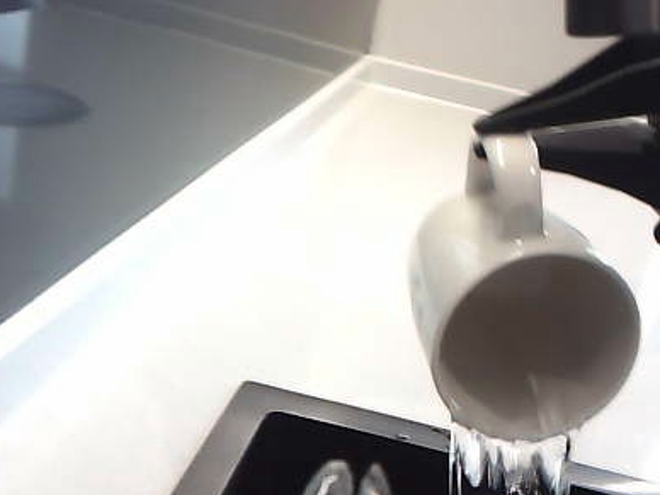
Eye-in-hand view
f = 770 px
Less than 0.07 m from the camera: is that where the point at <654, 0> is? Answer: nope
Which sits in front relative to the camera, the mug at <524, 317> or the point at <354, 174>? Answer: the mug at <524, 317>
Which object has the greater depth, the point at <492, 62> or the point at <652, 325>? Answer: the point at <492, 62>
depth of the point at <361, 351> Answer: 0.591 m
how far apart the mug at <524, 317> and the point at <361, 351> Answer: 0.281 m
For this image, determine the depth of the point at <312, 410>. Answer: 0.502 m
How far is the point at <312, 410> from the point at <492, 62>? Answer: 0.941 m
What depth does the camera see the point at <215, 455> at? Answer: 0.460 m
